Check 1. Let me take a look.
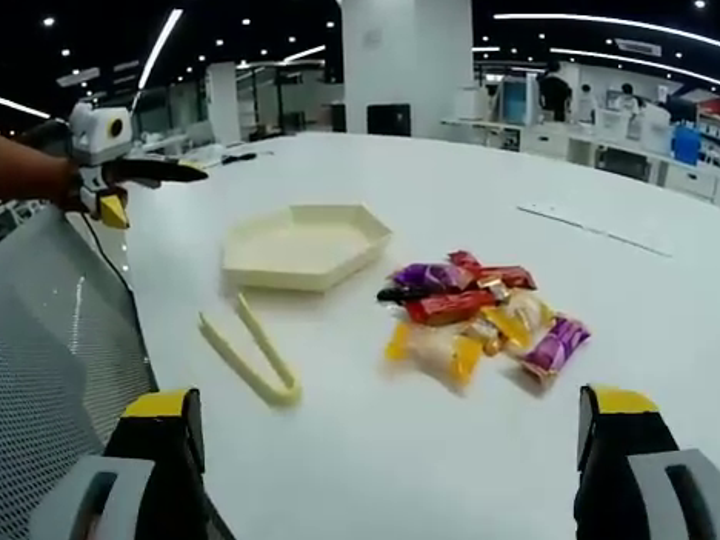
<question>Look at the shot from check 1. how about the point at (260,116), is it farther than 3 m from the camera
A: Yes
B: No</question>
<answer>A: Yes</answer>
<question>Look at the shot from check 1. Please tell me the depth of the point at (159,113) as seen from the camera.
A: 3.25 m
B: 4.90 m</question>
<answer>B: 4.90 m</answer>
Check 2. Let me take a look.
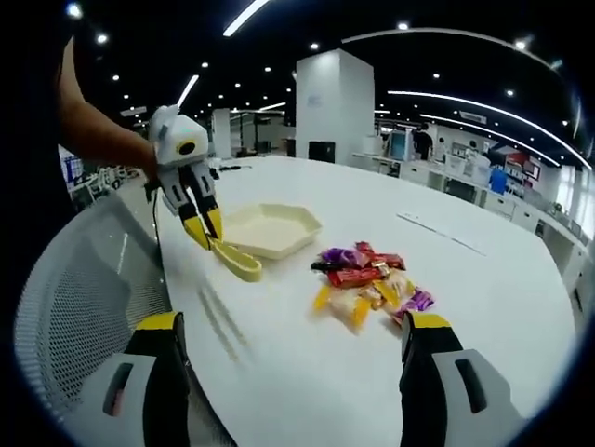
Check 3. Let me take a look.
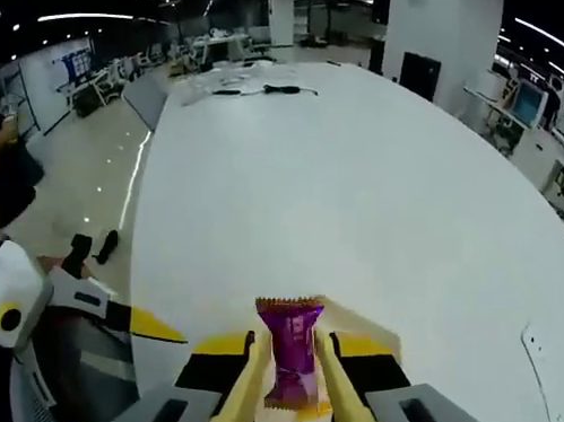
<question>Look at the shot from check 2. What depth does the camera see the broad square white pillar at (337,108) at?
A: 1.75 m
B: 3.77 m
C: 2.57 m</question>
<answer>C: 2.57 m</answer>
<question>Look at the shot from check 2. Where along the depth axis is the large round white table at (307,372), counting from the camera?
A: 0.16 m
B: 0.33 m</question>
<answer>A: 0.16 m</answer>
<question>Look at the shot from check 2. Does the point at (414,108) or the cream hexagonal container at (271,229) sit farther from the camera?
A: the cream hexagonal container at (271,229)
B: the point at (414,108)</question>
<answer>B: the point at (414,108)</answer>
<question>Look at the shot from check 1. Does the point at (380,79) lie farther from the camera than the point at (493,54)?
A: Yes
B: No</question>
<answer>B: No</answer>
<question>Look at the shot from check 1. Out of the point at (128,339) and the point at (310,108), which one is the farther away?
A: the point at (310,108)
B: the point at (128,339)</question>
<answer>A: the point at (310,108)</answer>
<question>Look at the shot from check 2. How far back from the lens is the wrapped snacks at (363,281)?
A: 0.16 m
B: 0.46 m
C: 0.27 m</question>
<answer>C: 0.27 m</answer>
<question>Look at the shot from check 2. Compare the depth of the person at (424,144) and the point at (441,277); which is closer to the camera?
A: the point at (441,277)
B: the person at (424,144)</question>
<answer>A: the point at (441,277)</answer>
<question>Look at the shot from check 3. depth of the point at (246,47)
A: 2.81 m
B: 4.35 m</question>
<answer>B: 4.35 m</answer>
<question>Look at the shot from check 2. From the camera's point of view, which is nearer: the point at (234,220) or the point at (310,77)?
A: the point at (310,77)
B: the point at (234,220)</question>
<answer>B: the point at (234,220)</answer>
